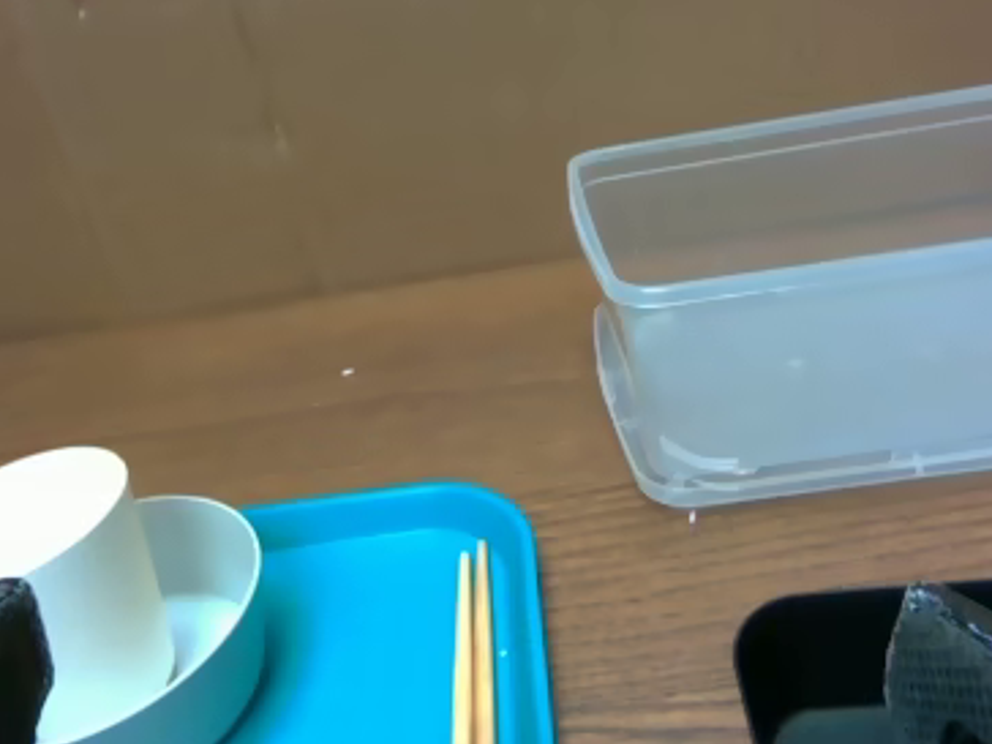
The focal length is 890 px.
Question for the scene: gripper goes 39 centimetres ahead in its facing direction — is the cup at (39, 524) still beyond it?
No
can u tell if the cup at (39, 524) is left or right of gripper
Left
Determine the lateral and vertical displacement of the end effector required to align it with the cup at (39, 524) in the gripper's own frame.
Left by 14.1 centimetres and down by 11.6 centimetres
